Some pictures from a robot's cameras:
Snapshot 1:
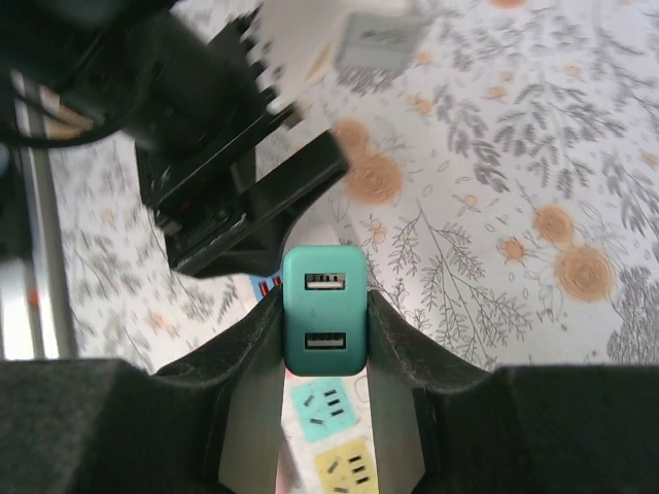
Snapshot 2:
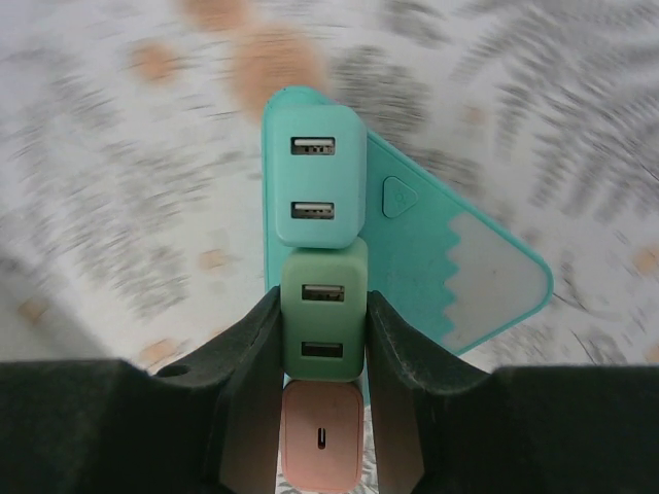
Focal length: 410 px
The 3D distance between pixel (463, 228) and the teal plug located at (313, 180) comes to 7.2 cm.
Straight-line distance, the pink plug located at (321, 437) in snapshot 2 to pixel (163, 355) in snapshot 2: 10.8 cm.
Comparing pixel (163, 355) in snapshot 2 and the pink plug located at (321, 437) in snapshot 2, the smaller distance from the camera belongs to the pink plug located at (321, 437) in snapshot 2.
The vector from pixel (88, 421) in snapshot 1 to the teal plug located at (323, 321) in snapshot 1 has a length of 9.3 cm.
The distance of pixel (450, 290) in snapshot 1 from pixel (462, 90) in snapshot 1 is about 17.2 cm.
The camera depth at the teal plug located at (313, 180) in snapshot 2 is 11.4 cm.
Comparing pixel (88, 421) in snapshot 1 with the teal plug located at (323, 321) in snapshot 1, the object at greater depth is the teal plug located at (323, 321) in snapshot 1.
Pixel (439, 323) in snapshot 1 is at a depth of 29.5 cm.
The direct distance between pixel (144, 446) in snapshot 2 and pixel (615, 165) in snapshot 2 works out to 23.8 cm.
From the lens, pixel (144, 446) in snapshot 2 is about 3.8 cm away.
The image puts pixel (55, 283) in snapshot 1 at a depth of 31.7 cm.
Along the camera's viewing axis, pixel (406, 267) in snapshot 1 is 30.6 cm out.
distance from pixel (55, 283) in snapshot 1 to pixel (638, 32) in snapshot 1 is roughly 52.9 cm
